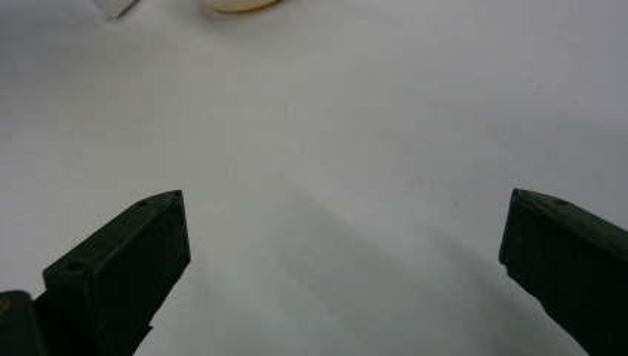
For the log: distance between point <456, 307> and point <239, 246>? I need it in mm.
86
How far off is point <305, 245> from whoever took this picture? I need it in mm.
130
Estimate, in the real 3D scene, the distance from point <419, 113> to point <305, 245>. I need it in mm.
83
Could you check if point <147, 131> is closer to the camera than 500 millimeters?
yes
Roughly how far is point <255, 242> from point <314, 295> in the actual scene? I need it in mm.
34
